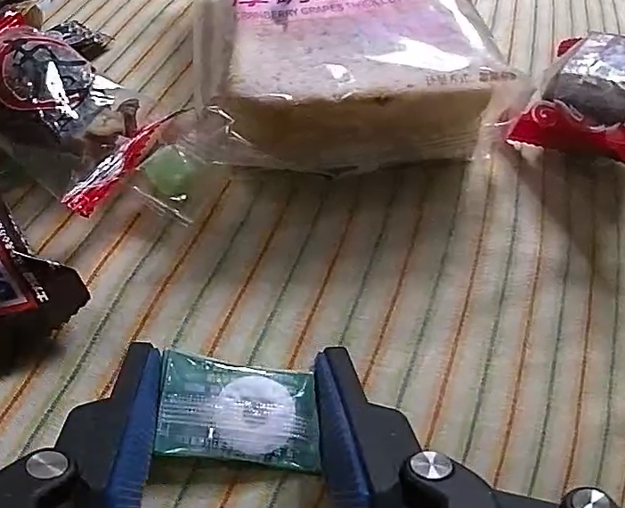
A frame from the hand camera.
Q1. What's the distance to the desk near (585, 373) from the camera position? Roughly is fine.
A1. 5 inches

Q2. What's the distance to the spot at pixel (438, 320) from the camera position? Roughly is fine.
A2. 5 inches

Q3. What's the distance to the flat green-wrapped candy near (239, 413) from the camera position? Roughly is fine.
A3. 5 inches

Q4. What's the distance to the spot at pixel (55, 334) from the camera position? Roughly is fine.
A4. 5 inches

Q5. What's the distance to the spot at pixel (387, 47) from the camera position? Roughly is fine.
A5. 6 inches

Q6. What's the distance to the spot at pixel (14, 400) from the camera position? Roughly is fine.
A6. 5 inches

